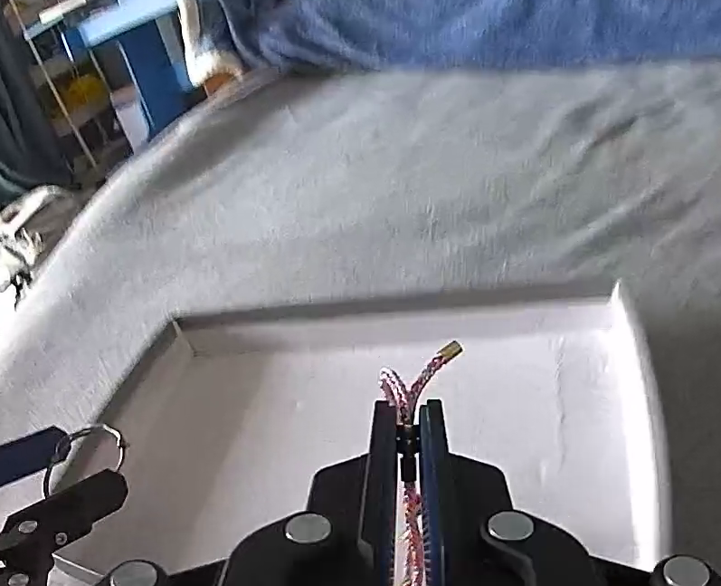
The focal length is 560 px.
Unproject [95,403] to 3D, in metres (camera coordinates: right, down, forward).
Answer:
(-0.195, 0.080, 0.370)

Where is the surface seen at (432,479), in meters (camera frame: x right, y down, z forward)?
(0.013, 0.033, 0.095)

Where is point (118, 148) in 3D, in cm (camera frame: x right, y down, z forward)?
(-97.3, -56.8, 202.0)

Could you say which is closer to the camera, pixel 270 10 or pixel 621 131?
pixel 621 131

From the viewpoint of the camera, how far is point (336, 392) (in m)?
0.312

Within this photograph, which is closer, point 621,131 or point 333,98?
point 621,131

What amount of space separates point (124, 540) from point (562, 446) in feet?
0.764

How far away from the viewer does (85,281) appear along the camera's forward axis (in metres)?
0.526

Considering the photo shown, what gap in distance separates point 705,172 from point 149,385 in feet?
1.472

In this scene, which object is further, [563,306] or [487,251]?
[487,251]

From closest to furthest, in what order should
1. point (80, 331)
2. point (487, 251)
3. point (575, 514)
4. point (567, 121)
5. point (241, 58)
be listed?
point (575, 514) → point (487, 251) → point (80, 331) → point (567, 121) → point (241, 58)

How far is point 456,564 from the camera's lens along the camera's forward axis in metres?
0.075

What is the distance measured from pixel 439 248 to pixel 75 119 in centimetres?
197.4

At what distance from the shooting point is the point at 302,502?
25.9 centimetres

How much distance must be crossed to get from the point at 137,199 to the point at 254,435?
436 millimetres

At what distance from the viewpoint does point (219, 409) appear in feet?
1.083

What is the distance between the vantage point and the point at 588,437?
23.6 cm

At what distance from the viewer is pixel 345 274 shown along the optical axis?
1.371 feet

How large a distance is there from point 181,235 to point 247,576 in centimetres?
52.9

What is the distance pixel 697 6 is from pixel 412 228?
1.897 feet

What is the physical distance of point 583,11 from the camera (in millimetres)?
685

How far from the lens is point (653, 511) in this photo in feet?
0.560

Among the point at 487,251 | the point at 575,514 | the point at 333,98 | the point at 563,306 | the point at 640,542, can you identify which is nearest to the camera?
the point at 640,542
